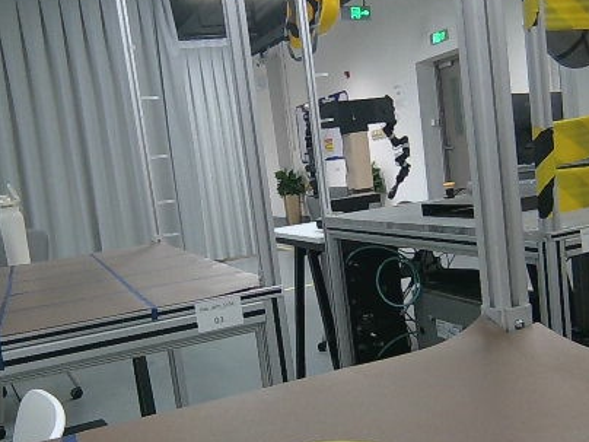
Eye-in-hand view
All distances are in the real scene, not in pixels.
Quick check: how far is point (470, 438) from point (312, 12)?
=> Around 233.5 centimeters.
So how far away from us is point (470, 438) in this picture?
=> Around 40.8 centimeters.
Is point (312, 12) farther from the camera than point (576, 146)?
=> Yes.
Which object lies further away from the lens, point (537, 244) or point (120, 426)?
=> Point (537, 244).
